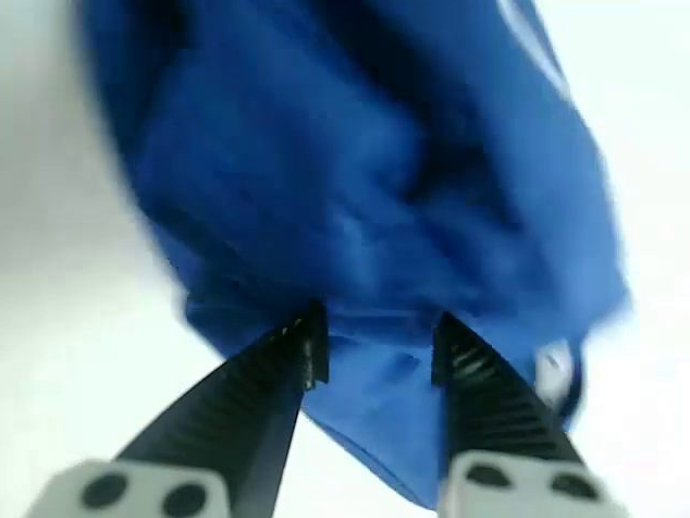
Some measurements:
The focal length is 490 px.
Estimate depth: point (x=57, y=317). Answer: Close to 0.152 m.
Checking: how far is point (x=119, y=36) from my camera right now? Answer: Approximately 0.123 m.
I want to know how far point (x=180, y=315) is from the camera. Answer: About 0.157 m.
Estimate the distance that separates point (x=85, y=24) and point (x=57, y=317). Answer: It's about 0.085 m.
